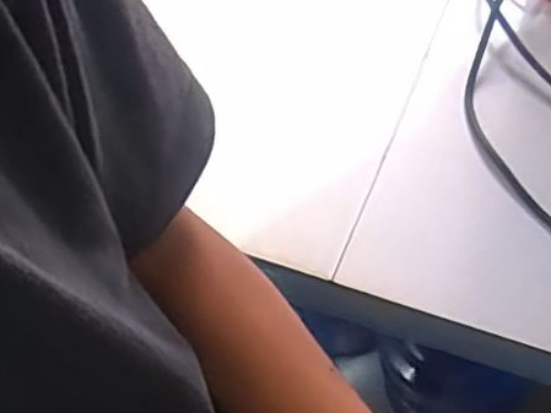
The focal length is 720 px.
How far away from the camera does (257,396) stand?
0.38 m

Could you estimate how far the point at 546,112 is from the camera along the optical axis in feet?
1.89

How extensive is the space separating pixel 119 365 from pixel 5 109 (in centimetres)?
9.0

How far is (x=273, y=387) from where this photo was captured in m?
0.38

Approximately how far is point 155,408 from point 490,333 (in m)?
0.30

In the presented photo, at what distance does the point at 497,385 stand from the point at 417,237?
42.6cm

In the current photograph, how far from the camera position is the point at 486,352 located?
21.16 inches

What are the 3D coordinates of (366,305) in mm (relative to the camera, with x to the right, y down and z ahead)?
(71, 77, 548)

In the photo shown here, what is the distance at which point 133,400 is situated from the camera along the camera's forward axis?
26.8cm

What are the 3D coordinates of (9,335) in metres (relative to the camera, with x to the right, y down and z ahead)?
(-0.074, 0.038, 0.223)

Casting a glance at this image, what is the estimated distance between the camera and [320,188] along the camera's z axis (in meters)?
0.63

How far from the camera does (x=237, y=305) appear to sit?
388 millimetres

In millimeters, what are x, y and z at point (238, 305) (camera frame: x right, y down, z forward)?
(-18, 53, 388)

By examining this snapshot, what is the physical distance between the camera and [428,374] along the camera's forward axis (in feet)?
3.17

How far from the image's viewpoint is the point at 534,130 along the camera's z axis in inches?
23.20
